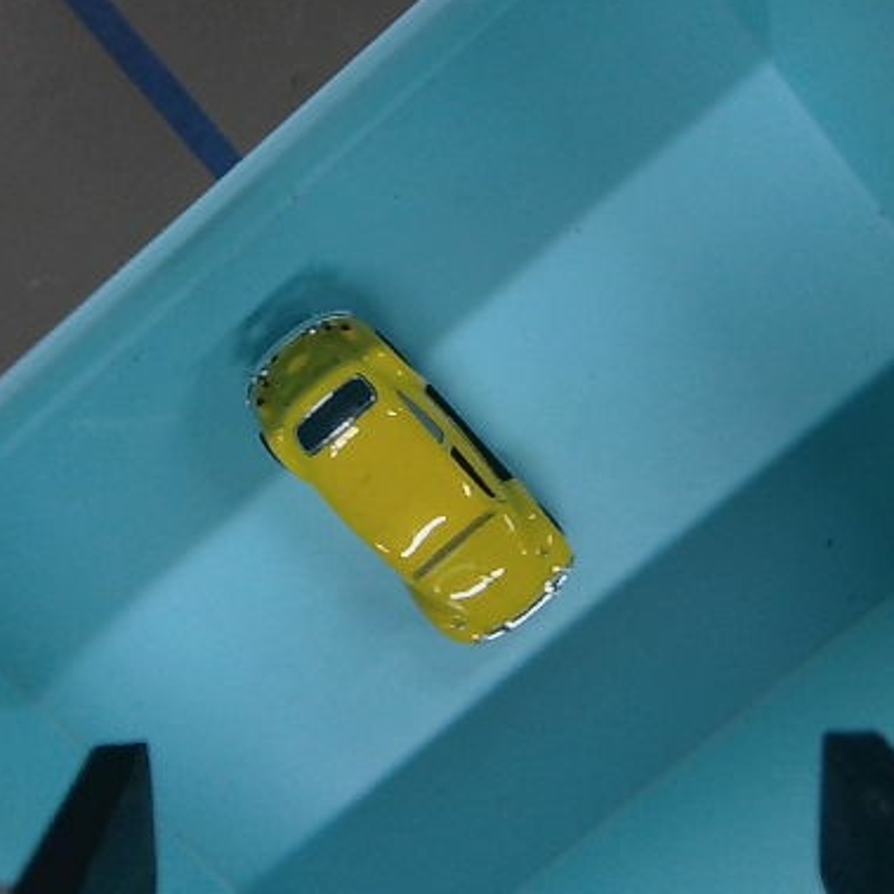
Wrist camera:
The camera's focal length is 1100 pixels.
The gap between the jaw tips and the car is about 14.8 centimetres.
